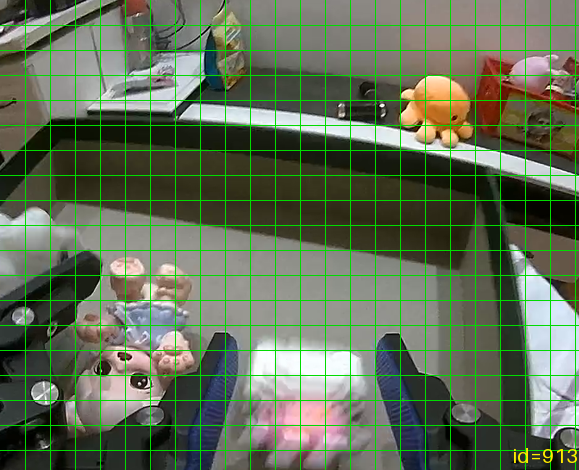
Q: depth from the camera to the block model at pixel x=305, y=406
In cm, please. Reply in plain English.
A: The block model at pixel x=305, y=406 lies at roughly 11.9 centimeters from the camera.
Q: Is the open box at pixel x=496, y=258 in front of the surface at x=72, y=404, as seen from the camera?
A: no
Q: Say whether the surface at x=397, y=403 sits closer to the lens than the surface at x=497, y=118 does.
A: yes
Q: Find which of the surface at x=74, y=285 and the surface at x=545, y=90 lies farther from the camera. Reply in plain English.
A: Given the surface at x=74, y=285 and the surface at x=545, y=90, the farther one from the lens is the surface at x=545, y=90.
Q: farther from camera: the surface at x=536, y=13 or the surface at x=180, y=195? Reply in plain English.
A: In this photo, of the surface at x=536, y=13 and the surface at x=180, y=195, the more distant one is the surface at x=536, y=13.
